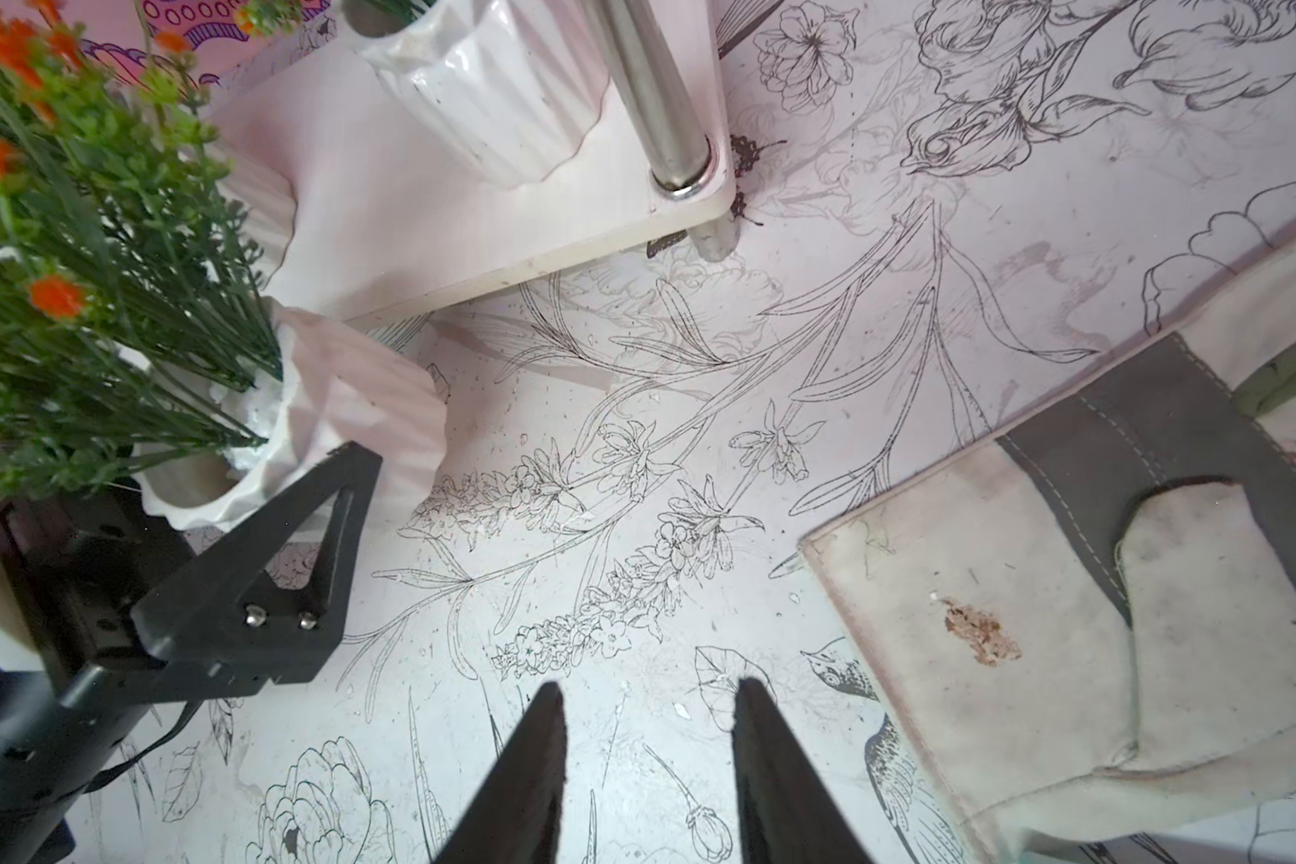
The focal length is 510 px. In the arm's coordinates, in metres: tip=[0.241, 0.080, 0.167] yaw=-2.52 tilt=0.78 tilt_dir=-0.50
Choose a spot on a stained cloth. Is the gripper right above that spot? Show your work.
Stained cloth: at (1036, 606)
Spot straight below the gripper: (783, 614)
Gap right in the image ~ 0.098 m
Gap up in the image ~ 0.008 m
Image right, in the arm's axes = (cos(yaw), sin(yaw)) = (cos(-2.52), sin(-2.52)) = (-0.813, -0.582)
Image up, in the arm's axes = (-sin(yaw), cos(yaw)) = (0.582, -0.813)
Move = gap right * image right + gap up * image up = 0.098 * (-0.813, -0.582) + 0.008 * (0.582, -0.813) = (-0.075, -0.064) m
New position = tip + move = (0.241, 0.080) + (-0.075, -0.064) = (0.166, 0.016) m
Length of the move = sqrt((-0.075)**2 + (-0.064)**2) = 0.099 m
Lined up (within 0.02 m)? 0.099 >= 0.02, so no
